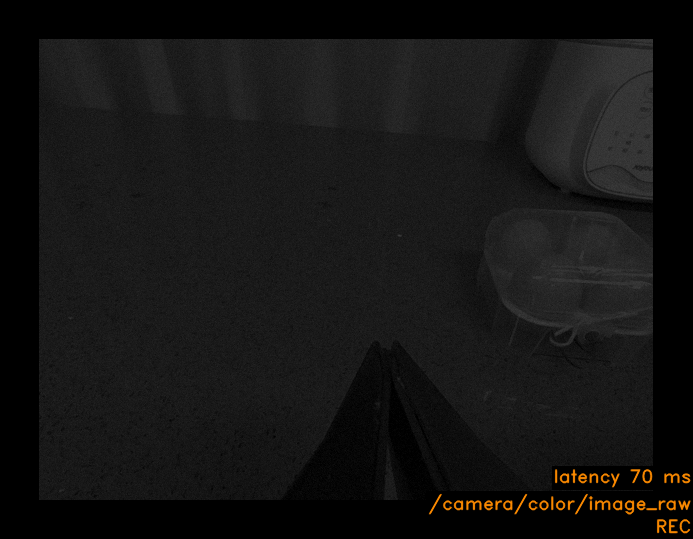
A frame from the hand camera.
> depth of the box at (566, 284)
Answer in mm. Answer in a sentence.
From the look of it, the box at (566, 284) is 230 millimetres from the camera.
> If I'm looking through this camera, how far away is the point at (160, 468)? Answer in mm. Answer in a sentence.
The point at (160, 468) has a depth from the camera of 182 millimetres.
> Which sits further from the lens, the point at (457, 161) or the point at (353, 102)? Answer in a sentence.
Ranking the point at (353, 102) and the point at (457, 161) by depth, the farther comes out as the point at (353, 102).
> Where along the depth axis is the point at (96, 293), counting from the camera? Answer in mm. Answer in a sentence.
The camera is separated from the point at (96, 293) by 282 millimetres.
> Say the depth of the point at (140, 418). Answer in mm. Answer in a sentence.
From the lens, the point at (140, 418) is about 202 millimetres away.
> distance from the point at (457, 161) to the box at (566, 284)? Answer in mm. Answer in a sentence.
The distance separating the point at (457, 161) and the box at (566, 284) is roughly 412 millimetres.
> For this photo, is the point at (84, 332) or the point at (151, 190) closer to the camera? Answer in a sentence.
Between the point at (151, 190) and the point at (84, 332), the nearer to the camera turns out to be the point at (84, 332).
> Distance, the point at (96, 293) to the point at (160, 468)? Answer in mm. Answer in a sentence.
The estimated distance from the point at (160, 468) to the point at (96, 293) is 160 millimetres.
